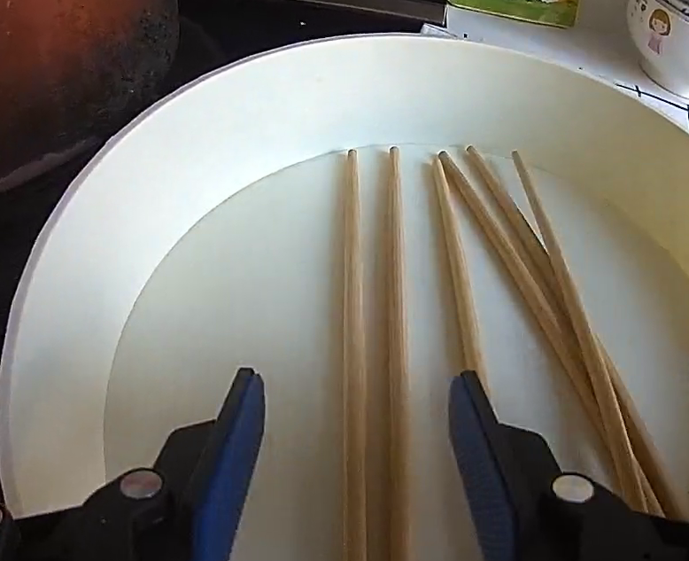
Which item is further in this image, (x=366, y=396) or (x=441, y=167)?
(x=441, y=167)

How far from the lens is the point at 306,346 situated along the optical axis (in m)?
0.190

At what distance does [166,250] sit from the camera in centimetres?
20.5

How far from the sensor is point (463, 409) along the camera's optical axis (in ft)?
0.366

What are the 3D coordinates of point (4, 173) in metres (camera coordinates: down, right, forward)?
(-0.035, -0.119, 0.160)

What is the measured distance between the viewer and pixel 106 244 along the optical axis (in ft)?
0.544

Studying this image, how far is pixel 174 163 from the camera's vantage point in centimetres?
19.1

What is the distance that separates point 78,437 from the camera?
0.142 m

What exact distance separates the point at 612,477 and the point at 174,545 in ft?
0.510

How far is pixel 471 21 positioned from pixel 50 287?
15.91 inches

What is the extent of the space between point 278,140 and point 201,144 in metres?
0.041

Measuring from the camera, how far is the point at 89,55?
0.156 m

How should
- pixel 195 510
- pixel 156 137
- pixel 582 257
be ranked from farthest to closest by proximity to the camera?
pixel 582 257, pixel 156 137, pixel 195 510

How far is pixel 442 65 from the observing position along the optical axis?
0.229m

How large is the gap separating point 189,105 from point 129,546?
0.512 feet

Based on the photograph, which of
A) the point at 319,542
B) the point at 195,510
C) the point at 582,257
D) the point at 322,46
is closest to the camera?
the point at 195,510

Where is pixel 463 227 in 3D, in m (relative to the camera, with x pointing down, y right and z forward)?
(-0.023, 0.052, 0.230)

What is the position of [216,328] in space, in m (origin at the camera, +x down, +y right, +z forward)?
(0.017, -0.046, 0.190)

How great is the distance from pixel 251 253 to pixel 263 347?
4.2 cm

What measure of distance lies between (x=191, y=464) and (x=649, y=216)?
240 millimetres

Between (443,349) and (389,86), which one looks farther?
(389,86)

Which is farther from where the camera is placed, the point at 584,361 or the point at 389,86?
the point at 389,86

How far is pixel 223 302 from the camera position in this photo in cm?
19.7
